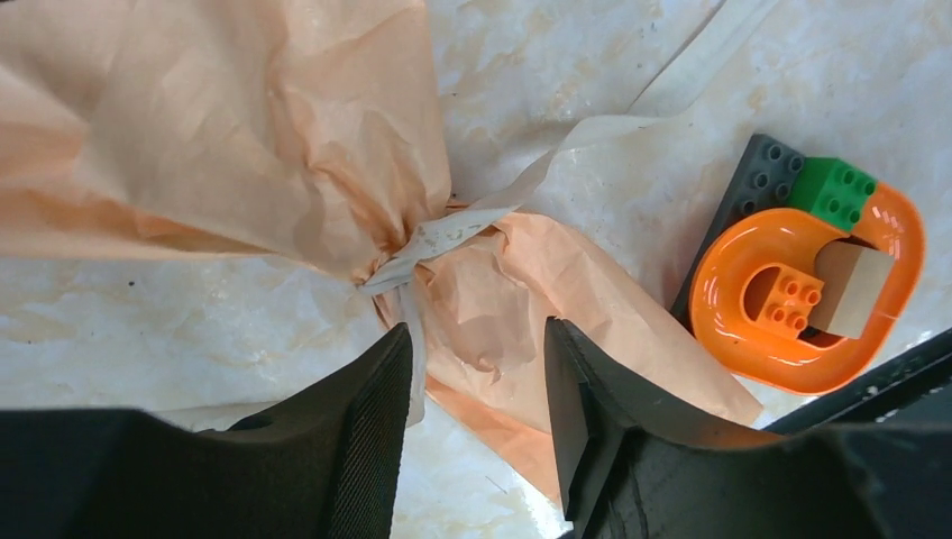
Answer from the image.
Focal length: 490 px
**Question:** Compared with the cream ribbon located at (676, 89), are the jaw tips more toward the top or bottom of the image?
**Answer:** Bottom.

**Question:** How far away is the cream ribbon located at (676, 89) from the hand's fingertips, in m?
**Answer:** 0.184 m.

